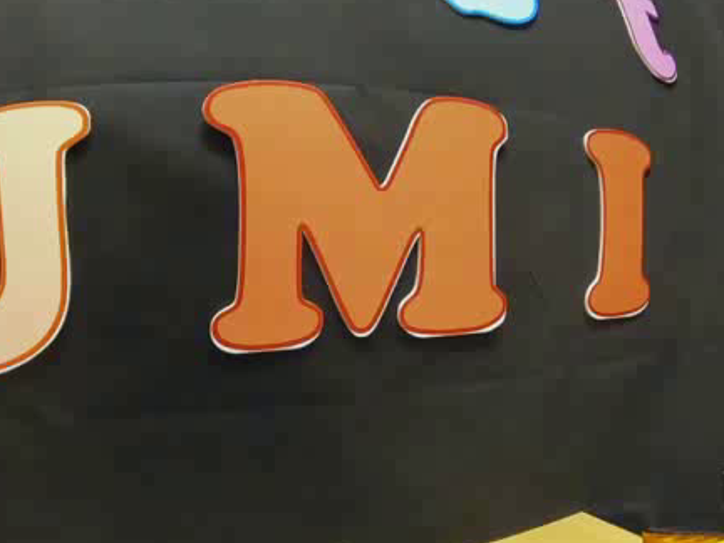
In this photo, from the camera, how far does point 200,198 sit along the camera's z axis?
20.23 inches

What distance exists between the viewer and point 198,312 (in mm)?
516

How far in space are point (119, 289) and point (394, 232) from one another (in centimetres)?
29.8

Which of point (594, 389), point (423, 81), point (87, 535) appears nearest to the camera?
point (87, 535)

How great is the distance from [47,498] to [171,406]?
0.191 metres

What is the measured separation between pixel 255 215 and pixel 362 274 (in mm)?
133

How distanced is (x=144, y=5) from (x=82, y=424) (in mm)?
524

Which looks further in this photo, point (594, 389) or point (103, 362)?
point (594, 389)

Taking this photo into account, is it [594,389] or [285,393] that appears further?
[594,389]

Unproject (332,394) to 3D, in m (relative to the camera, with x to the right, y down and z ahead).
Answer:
(-0.029, 0.152, 0.575)

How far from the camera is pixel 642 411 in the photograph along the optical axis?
76.5cm

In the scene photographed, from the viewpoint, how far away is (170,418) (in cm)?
50.9

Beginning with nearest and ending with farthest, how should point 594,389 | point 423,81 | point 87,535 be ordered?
point 87,535 → point 423,81 → point 594,389

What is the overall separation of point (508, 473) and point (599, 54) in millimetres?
702

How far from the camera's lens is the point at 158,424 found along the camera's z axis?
19.87 inches

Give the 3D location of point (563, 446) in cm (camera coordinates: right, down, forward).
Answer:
(30.7, 26.2, 70.0)

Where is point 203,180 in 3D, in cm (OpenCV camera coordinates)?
(-15.3, -10.7, 51.5)

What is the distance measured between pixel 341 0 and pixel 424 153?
0.226 metres

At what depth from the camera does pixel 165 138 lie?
500 mm

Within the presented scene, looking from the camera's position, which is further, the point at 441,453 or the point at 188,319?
the point at 441,453

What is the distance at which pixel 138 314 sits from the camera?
494 mm

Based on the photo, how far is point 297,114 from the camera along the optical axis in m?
0.545

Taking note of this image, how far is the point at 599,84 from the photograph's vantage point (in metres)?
0.714
